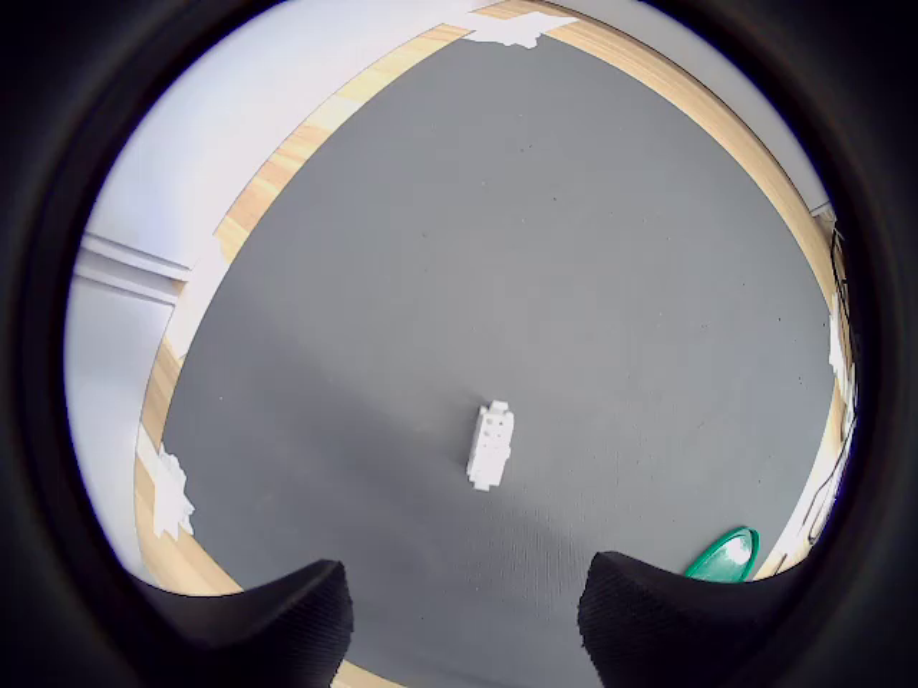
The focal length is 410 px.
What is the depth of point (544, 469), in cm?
14.8
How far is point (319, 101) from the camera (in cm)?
15.8
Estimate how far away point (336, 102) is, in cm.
16.3
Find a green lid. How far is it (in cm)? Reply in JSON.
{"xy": [727, 562], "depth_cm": 13.7}
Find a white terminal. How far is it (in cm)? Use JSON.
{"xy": [489, 455], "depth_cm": 12.8}
